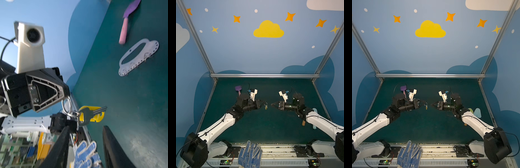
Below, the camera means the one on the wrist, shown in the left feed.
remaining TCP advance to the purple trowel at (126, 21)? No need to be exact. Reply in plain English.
In the gripper's forward direction, the gap from the tips to the purple trowel at (126, 21) measures 39 cm.
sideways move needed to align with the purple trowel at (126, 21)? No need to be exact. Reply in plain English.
Lining my fingers up with the purple trowel at (126, 21) takes a sideways move of 18 cm right.
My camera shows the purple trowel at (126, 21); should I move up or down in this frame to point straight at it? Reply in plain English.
Seen from the hand camera, aiming at the purple trowel at (126, 21) calls for a shift up.
